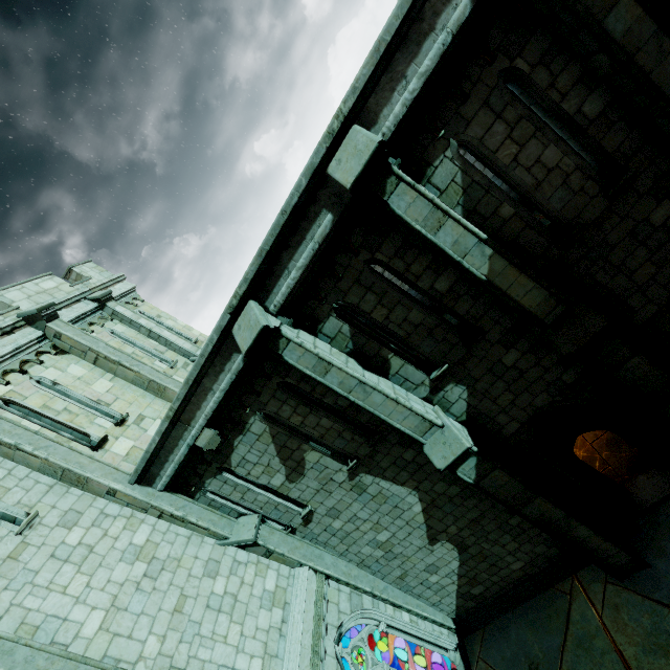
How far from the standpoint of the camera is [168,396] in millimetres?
11047

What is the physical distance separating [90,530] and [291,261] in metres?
7.32

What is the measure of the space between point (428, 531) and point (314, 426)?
4.30 metres

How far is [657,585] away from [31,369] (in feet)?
52.5

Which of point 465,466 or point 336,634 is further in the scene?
point 336,634

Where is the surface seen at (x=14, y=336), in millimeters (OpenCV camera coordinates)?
(-9129, 45, 9531)

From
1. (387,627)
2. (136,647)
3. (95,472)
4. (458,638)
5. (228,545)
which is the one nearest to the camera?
(136,647)

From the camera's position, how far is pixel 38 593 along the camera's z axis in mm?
6141

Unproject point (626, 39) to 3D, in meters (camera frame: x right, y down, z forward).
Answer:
(3.64, -3.69, 4.18)

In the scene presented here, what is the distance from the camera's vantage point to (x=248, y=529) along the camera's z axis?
8.45 m

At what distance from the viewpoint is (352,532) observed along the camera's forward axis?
8.91 m

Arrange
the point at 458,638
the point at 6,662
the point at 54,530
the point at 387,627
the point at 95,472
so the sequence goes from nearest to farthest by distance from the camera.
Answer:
the point at 6,662
the point at 54,530
the point at 95,472
the point at 387,627
the point at 458,638

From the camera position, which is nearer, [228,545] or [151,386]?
[228,545]

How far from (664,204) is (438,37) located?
4418 millimetres

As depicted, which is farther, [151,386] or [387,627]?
[151,386]

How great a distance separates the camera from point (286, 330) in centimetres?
611

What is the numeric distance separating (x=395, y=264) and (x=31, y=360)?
10.5 m

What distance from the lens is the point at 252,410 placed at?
7.40m

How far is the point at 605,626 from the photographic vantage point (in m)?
7.36

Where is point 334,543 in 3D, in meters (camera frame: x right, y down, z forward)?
(-0.01, 5.71, 9.16)

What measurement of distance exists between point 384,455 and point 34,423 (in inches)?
342

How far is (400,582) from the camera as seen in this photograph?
9523mm

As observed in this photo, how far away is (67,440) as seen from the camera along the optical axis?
27.8 ft
